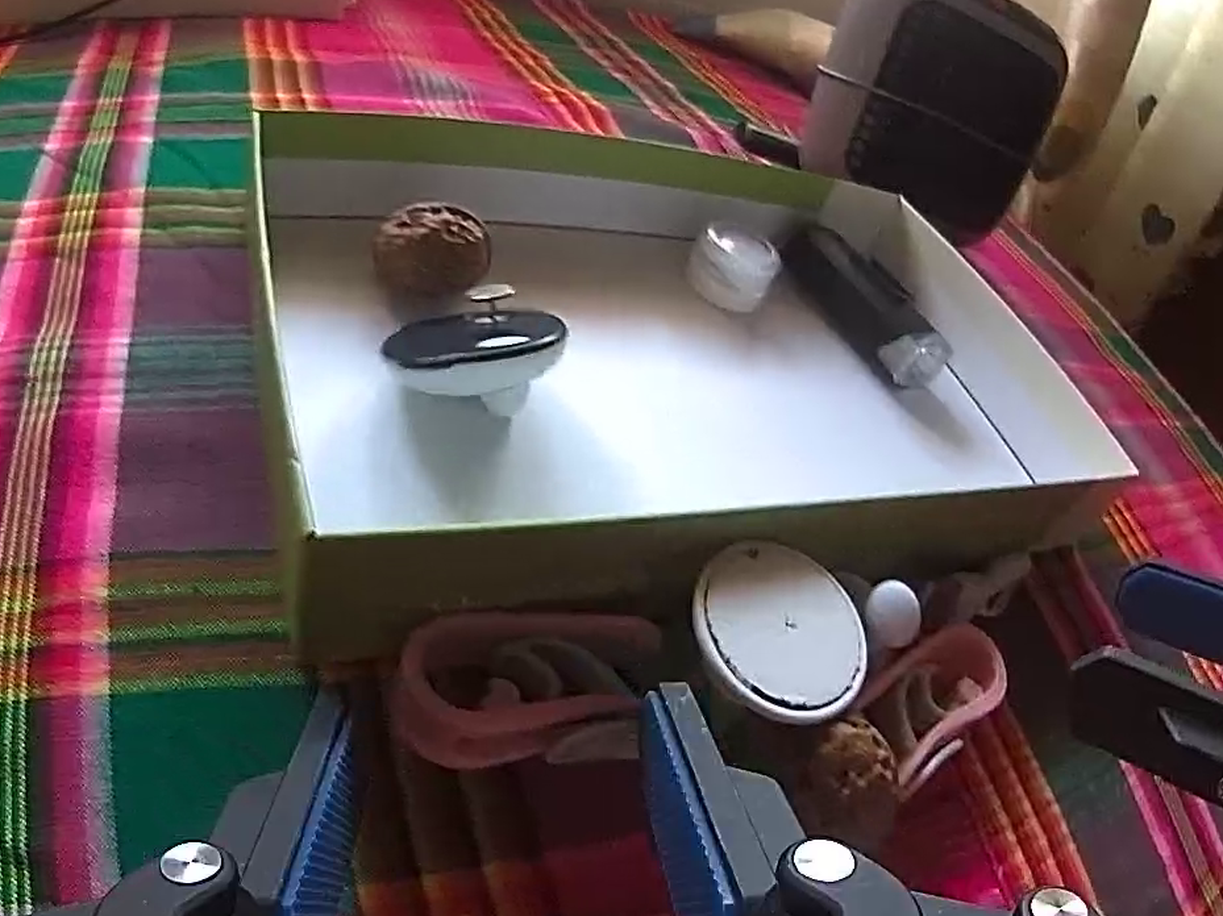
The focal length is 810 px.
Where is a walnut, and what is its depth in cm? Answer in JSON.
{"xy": [431, 248], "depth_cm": 19.1}
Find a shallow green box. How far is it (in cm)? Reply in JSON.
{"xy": [503, 587], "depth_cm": 12.8}
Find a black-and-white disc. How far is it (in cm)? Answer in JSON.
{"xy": [477, 350], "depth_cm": 16.4}
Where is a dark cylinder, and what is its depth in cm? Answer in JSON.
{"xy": [865, 304], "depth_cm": 24.2}
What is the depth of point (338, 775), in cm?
10.0
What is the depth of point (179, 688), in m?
0.127
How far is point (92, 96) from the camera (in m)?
0.254
